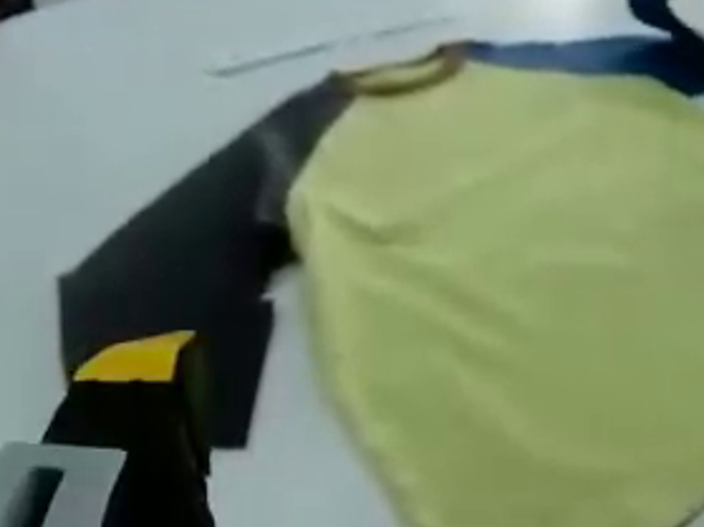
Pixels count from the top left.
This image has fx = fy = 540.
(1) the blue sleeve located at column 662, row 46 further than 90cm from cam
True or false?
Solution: False
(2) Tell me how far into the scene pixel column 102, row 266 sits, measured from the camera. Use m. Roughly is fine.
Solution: Approximately 0.33m
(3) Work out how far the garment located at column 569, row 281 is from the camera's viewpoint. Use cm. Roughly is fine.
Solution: Approximately 27cm
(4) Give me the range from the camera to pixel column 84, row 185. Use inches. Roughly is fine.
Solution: Approximately 16in
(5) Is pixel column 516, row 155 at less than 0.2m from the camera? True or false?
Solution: False
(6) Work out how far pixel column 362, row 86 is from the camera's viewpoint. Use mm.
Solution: Approximately 445mm
